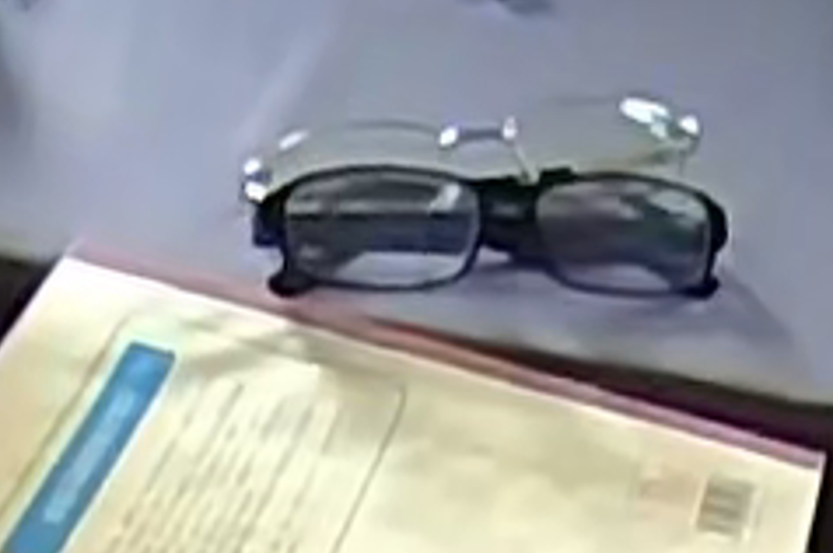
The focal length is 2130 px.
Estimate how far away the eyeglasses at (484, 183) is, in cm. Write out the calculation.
Edges: (241, 194), (715, 198)
Real size ≈ 13.0 cm
Size in pixels = √((715 − 241)² + (198 − 194)²) = 474 px
Distance = focal length × real size / size in pixels = 2130 × 13.0 / 474 = 58.4 cm
